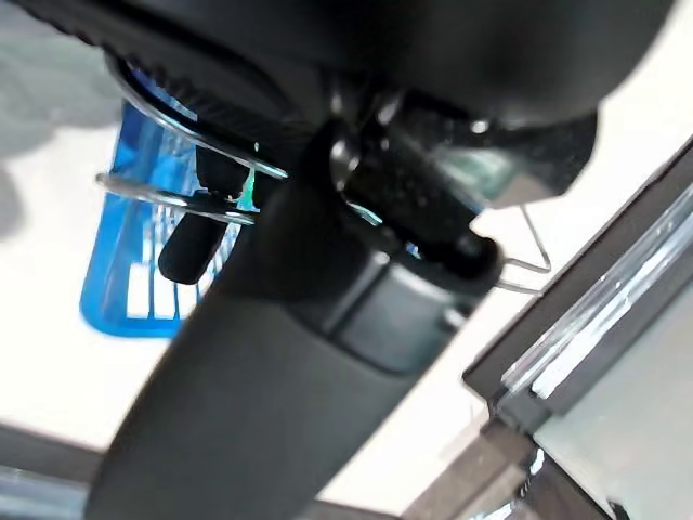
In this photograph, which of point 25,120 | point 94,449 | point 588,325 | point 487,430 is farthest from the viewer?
point 487,430

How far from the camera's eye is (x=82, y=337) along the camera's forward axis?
54.7 centimetres

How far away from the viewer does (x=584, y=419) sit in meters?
1.027

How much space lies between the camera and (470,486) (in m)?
1.196

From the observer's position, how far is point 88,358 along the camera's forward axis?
56.4 cm

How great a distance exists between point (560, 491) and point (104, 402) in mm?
1452

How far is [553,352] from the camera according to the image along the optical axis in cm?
89.5

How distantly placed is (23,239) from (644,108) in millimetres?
1351

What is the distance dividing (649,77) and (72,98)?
1.201m

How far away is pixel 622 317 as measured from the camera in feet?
2.894

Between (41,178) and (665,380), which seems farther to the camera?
(665,380)

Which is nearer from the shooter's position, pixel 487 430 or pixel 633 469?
pixel 633 469

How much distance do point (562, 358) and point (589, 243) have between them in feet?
1.227

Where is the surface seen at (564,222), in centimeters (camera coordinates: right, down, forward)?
(61.1, -15.7, 91.7)

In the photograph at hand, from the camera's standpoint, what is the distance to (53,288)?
499mm

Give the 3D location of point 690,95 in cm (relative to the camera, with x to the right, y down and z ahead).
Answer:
(97.2, -51.9, 89.0)

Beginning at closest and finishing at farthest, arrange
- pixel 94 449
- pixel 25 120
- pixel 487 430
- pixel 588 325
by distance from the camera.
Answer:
pixel 25 120, pixel 94 449, pixel 588 325, pixel 487 430

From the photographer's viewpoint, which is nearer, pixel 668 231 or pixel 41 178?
pixel 41 178

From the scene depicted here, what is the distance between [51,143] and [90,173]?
5.3cm

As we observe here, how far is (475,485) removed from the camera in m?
1.187

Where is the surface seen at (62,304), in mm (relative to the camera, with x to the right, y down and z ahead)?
(-447, 41, 513)

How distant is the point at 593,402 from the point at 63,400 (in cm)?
137.4

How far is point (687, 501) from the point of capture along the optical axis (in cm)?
79.6
